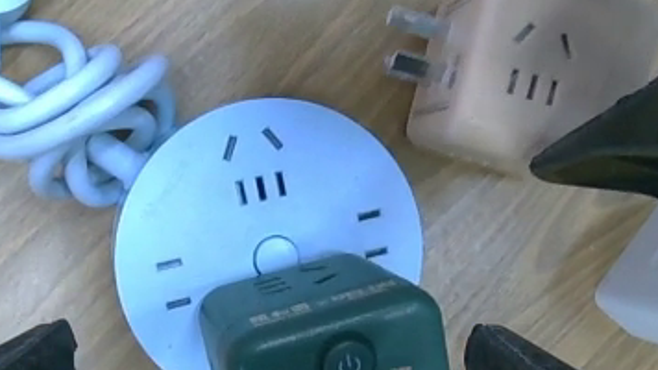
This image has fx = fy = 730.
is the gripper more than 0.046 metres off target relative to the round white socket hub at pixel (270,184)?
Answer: No.
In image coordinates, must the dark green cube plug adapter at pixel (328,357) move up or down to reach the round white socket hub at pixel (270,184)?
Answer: Up.
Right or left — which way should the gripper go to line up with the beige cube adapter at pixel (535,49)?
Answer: Right.
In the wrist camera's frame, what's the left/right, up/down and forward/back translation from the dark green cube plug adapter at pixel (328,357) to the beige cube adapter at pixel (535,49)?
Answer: Right 0.062 metres, up 0.085 metres, forward 0.038 metres.
